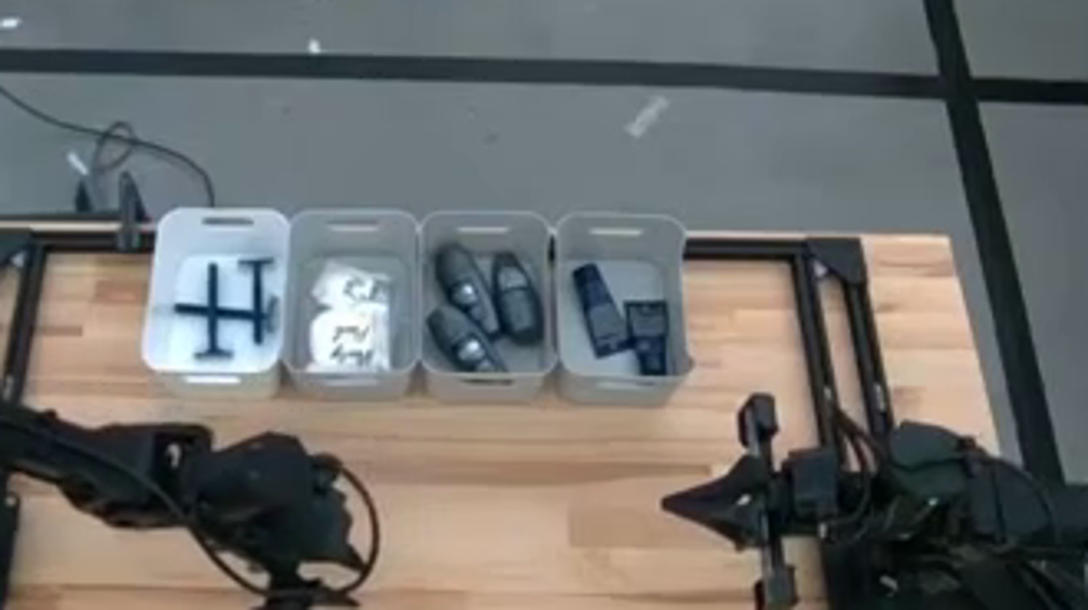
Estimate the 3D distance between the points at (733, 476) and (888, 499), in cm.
11.8
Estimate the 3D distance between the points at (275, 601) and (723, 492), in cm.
38.5
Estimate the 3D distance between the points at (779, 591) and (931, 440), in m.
0.162
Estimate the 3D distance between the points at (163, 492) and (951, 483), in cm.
59.5
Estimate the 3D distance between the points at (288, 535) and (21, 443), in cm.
22.9
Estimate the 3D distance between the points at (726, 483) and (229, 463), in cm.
41.1
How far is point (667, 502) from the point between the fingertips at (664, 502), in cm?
0.6
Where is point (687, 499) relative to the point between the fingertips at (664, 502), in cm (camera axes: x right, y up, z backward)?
1.9, 0.3, 0.3
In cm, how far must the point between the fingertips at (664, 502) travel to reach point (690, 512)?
2.4
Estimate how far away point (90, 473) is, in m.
0.779
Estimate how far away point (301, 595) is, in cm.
89.5
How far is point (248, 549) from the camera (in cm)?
87.9
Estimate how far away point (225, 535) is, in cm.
86.6
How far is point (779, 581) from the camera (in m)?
0.828
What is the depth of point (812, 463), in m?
0.810
